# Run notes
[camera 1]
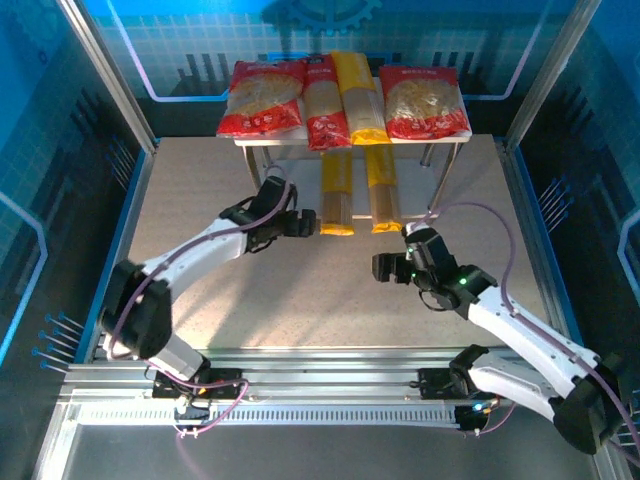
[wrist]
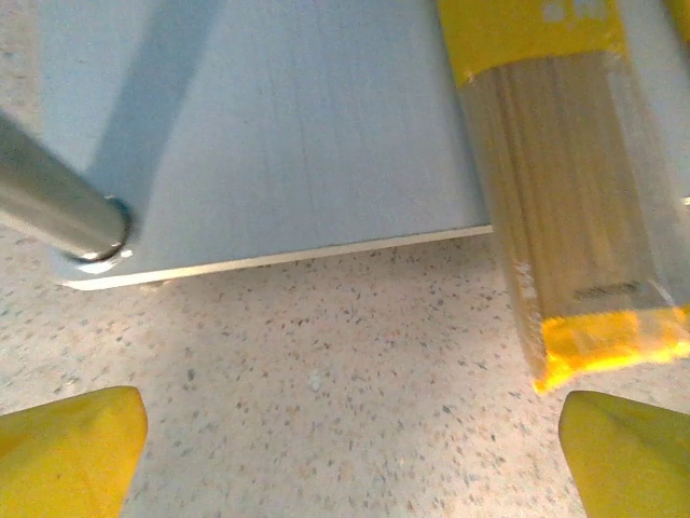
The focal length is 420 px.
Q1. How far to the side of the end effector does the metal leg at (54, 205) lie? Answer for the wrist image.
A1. left: 87mm

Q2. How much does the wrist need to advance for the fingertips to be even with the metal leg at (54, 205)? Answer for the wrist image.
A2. 46mm

